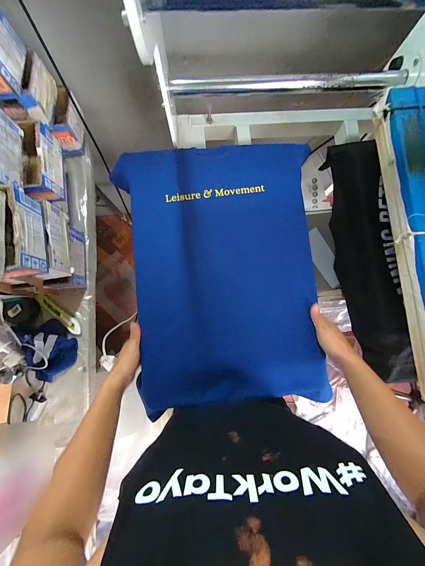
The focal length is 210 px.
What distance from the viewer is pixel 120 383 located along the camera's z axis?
1.362 feet

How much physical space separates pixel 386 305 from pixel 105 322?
4.464ft

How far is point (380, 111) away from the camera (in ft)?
1.42

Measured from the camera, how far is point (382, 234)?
50.6 centimetres

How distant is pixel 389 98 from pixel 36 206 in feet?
2.41

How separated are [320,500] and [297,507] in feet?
0.07

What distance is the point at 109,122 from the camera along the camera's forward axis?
28.94 inches

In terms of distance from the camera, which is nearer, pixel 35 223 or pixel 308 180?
pixel 35 223

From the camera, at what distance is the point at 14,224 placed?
387mm

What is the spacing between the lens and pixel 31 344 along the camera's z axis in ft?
1.79

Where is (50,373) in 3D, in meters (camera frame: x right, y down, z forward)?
(-0.418, 0.235, 0.563)

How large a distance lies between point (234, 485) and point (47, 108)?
2.755 ft

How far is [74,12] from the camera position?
20.01 inches

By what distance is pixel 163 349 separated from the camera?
46.9cm

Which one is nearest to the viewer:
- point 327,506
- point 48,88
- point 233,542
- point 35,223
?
point 233,542

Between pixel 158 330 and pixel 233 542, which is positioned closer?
pixel 233 542

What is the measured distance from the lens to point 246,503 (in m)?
0.20

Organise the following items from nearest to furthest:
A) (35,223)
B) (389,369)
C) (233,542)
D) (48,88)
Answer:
1. (233,542)
2. (35,223)
3. (389,369)
4. (48,88)

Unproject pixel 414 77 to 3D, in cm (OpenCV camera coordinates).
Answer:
(46.1, -46.8, 48.4)

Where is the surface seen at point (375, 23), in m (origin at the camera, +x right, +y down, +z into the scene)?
(0.411, -0.650, 0.536)

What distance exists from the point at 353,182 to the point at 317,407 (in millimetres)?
1378

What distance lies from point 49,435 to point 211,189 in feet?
2.48

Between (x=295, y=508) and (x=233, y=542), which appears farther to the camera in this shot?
(x=295, y=508)
